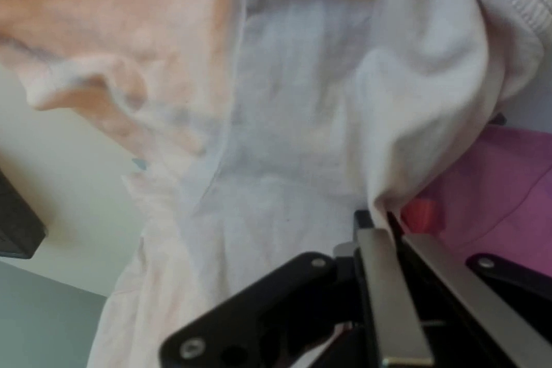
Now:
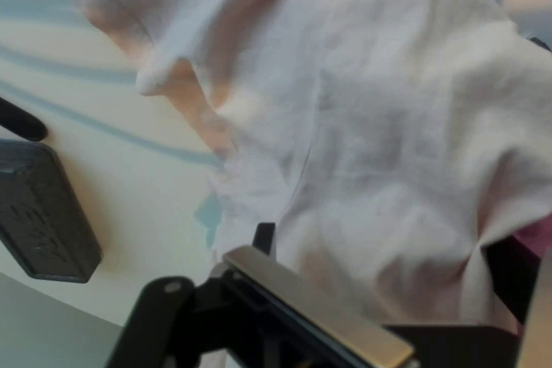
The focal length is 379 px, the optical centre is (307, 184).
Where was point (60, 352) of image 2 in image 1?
[26, 307]
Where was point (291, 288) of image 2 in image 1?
on the gripper
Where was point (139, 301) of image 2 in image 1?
on the gripper
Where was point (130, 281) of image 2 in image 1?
[79, 253]
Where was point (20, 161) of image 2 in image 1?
out of view
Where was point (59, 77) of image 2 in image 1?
out of view
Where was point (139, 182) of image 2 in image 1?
[70, 169]
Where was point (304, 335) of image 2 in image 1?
on the gripper
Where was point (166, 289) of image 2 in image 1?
on the gripper
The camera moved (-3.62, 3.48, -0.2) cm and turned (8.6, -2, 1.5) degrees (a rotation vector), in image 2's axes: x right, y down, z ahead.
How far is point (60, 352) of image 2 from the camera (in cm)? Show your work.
Match in image 1: (26, 307)
Lens distortion: small
Corrected for the turn = (26, 307) rotated by (-8.6, 2, -1.5) degrees = (33, 377)
Shift in x = 33 - 60 = -27 px
Pixels from centre = 33 - 307 = -274 px
Depth = (focal length × move right - pixels from centre × move ahead) / shift = (379 × (-3.62) - (-274) × (-0.2)) / (-27) = (-1371.98 - 54.8) / (-27) = -1426.78 / (-27) = 52.8 cm
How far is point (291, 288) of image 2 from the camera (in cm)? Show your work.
Match in image 1: it moves with the camera, so can't triangulate
Depth by eye ≈ 9.7 cm
